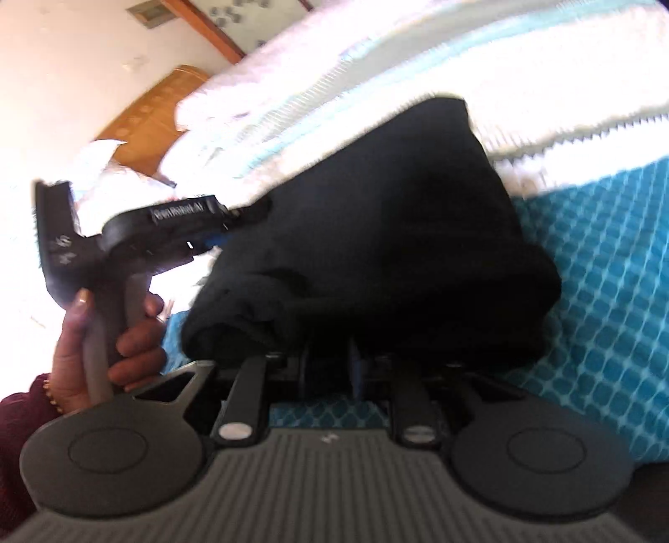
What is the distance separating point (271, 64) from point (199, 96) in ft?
1.14

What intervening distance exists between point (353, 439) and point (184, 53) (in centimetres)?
252.3

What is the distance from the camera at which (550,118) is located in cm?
21.2

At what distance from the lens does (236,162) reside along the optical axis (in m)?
0.71

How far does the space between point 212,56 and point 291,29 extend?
1143mm

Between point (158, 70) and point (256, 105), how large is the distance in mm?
1155

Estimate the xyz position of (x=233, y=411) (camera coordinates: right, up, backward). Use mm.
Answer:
(-21, -32, -63)

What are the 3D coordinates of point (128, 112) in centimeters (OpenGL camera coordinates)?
(-104.6, 82.6, -125.2)

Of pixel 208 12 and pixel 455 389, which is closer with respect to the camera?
pixel 455 389

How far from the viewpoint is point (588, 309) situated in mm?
120

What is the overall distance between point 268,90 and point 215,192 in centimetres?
56.8

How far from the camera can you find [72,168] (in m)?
0.70

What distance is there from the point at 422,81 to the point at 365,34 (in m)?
0.61

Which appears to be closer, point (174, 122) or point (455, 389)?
point (455, 389)

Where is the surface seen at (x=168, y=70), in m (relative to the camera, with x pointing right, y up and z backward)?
(-1.055, 1.319, -1.576)

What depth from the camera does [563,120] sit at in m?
0.20

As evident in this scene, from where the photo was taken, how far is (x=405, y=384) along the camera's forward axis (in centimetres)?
7.6

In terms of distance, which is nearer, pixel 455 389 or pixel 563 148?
pixel 455 389

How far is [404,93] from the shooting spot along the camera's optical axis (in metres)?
0.41

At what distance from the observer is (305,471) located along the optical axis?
0.05 metres

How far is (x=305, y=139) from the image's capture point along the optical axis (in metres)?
0.54

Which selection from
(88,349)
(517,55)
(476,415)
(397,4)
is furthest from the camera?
(397,4)

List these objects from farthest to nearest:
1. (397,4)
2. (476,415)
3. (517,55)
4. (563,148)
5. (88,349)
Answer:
(397,4) → (517,55) → (563,148) → (88,349) → (476,415)
